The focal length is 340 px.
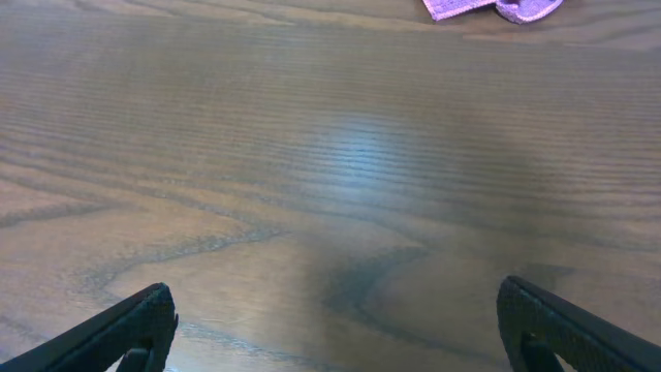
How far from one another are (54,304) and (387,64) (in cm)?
25.8

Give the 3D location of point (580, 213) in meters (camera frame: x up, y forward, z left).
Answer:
(-0.017, 0.193, -0.147)

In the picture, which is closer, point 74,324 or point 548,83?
point 74,324

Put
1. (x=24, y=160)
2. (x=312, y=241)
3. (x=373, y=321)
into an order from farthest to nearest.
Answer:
(x=24, y=160) > (x=312, y=241) > (x=373, y=321)

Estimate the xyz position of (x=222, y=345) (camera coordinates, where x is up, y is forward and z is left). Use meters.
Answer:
(-0.080, 0.166, 0.052)

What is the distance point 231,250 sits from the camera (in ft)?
0.622

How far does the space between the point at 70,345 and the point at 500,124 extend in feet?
0.791

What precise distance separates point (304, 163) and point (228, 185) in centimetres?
4.9

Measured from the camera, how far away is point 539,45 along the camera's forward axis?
0.841ft

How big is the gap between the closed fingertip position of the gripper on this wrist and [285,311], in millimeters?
87

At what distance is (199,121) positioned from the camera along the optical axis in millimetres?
234

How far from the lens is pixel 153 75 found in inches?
10.08

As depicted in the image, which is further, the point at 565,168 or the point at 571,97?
the point at 571,97

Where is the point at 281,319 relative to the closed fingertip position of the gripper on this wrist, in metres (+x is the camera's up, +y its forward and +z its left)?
(-0.035, 0.077, 0.023)

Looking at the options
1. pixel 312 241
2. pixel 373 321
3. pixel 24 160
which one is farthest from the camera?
pixel 24 160

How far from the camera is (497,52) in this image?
0.836ft

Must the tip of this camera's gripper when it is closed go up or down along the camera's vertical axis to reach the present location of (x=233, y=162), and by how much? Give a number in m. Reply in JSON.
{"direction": "up", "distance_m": 0.049}

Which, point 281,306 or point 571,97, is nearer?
point 281,306

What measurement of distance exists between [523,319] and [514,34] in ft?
0.842

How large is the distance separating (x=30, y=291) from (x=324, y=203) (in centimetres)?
16.9

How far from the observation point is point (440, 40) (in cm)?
26.2

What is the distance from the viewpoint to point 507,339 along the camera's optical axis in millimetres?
91

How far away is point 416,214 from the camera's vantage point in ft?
0.644

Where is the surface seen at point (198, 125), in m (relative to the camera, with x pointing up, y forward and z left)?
(0.041, 0.232, 0.089)

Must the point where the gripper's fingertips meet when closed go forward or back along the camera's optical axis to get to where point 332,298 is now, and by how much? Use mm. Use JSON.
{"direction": "forward", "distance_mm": 81}

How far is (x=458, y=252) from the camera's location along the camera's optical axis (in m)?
0.185

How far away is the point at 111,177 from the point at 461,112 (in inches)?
9.32
